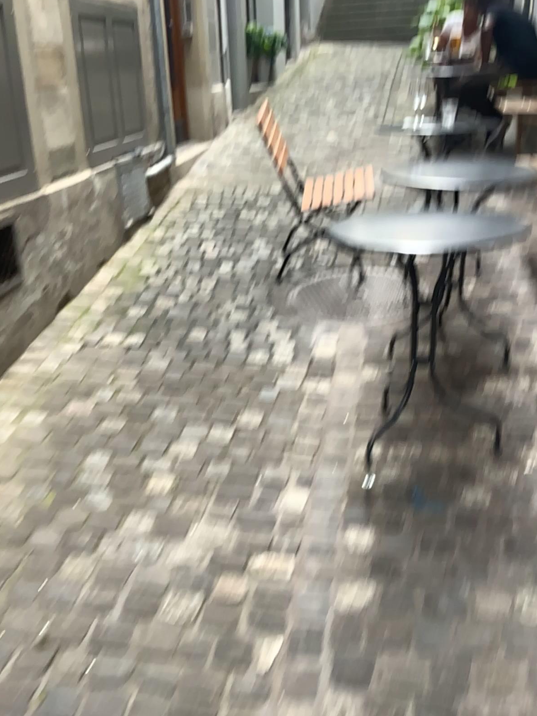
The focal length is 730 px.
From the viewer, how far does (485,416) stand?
8.74ft

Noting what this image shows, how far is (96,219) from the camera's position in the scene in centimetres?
407

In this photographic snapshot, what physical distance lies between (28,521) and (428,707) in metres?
1.27

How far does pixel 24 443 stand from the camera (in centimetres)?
258

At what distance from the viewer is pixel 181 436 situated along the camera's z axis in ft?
8.69

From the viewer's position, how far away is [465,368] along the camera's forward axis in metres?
3.00

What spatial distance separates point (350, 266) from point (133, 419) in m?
1.93

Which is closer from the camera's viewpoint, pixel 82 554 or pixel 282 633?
pixel 282 633

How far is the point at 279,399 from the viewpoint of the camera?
289 cm

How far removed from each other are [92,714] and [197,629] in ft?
1.07

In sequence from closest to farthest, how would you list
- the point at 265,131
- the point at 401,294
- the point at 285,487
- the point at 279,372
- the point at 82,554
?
1. the point at 82,554
2. the point at 285,487
3. the point at 279,372
4. the point at 265,131
5. the point at 401,294

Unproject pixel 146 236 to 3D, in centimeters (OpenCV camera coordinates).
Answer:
(-79, -79, 468)

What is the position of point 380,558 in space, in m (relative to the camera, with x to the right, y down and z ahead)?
(0.32, 0.56, 2.06)

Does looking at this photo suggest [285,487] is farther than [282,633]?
Yes

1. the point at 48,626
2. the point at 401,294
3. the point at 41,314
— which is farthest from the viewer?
the point at 401,294

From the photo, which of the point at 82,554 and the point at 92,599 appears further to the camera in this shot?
the point at 82,554

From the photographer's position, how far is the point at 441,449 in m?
2.50

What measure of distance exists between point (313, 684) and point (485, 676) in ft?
1.29

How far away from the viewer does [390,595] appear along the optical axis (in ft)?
6.33

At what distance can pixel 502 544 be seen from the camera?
2051mm

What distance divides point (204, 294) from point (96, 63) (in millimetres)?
1452

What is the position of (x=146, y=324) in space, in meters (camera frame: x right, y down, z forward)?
(-0.59, -0.16, 3.50)

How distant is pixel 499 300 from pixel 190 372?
1568 millimetres
